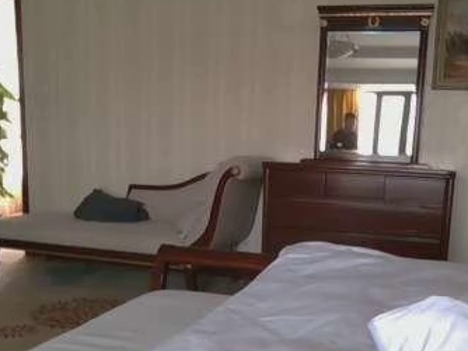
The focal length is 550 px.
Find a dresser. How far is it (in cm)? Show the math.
Position in the image: (388, 208)
Endpoints: (264, 205), (450, 211)
Apparent span = √((450 − 264)² + (211 − 205)²) = 186 px
Real span ≈ 109.8 cm
Distance from the camera = focal length × real span / apparent span = 550 × 109.8 / 186 = 324.7 cm
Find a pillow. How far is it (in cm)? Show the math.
Position in the image: (100, 205)
Endpoints: (79, 205), (143, 205)
Apparent span = 143 − 79 = 64 px
Real span ≈ 43.4 cm
Distance from the camera = focal length × real span / apparent span = 550 × 43.4 / 64 = 373.0 cm
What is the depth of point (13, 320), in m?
2.845
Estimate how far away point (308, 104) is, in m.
3.658
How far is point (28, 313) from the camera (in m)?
2.977
